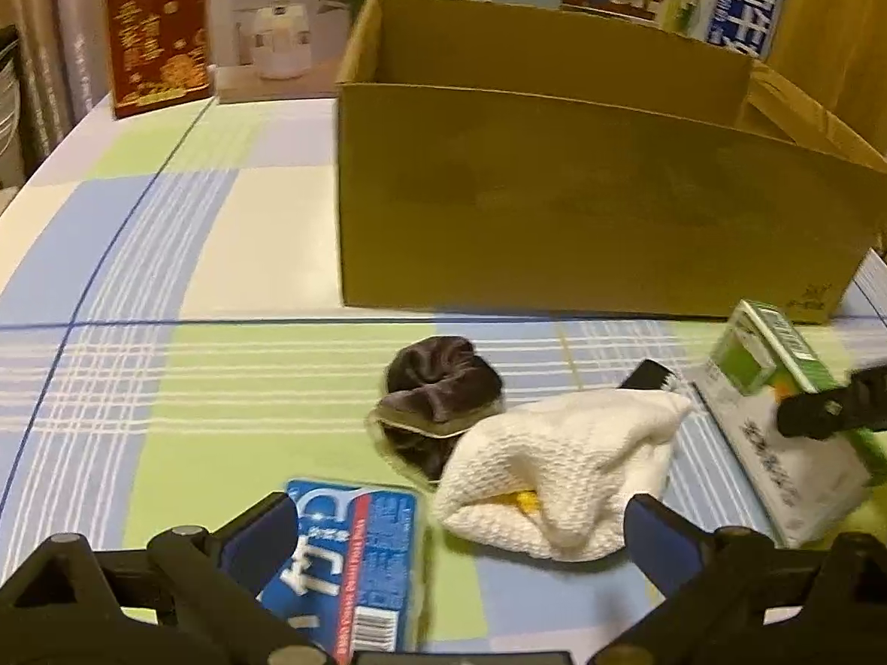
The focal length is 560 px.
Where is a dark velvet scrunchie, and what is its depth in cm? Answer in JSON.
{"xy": [440, 391], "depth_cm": 22.6}
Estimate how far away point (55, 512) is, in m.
0.197
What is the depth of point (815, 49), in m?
0.629
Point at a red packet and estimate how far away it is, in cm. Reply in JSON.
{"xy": [158, 49], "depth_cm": 42.3}
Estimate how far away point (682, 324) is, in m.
0.330
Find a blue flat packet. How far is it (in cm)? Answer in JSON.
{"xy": [349, 564], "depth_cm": 17.5}
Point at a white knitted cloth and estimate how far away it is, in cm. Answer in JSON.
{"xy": [567, 467], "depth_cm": 18.4}
